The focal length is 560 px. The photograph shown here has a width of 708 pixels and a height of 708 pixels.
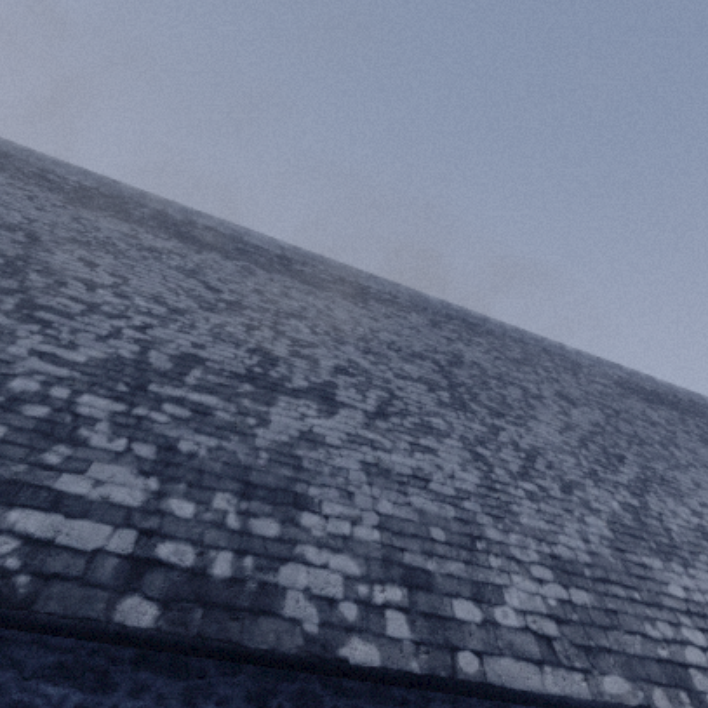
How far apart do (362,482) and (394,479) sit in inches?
19.6

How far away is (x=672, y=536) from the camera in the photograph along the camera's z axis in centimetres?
869

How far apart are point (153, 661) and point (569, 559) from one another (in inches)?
207

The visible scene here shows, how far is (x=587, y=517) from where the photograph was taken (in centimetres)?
826

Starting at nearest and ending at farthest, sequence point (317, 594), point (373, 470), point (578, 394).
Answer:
1. point (317, 594)
2. point (373, 470)
3. point (578, 394)

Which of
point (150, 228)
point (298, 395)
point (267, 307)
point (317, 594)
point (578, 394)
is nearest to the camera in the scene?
point (317, 594)

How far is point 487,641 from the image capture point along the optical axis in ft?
19.2

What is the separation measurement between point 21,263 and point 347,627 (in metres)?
7.00

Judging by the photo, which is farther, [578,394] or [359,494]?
[578,394]

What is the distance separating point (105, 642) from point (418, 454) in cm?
452

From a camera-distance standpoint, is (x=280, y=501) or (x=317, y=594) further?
(x=280, y=501)

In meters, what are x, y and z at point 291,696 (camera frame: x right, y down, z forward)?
(-0.55, 3.15, 5.15)

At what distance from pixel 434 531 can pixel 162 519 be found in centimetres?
318

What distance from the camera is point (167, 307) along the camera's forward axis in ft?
29.7

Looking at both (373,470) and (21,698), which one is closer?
(21,698)

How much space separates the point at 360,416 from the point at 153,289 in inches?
158

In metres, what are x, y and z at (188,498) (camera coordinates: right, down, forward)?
(-1.71, 1.53, 6.02)

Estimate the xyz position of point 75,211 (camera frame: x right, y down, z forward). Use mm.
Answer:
(-5056, -2605, 10747)

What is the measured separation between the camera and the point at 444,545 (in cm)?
675

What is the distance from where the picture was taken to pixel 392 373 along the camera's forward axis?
9.81 m

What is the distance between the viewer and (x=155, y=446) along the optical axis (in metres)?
6.45

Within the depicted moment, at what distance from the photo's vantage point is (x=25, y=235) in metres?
9.36

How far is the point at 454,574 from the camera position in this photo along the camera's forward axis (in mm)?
6433
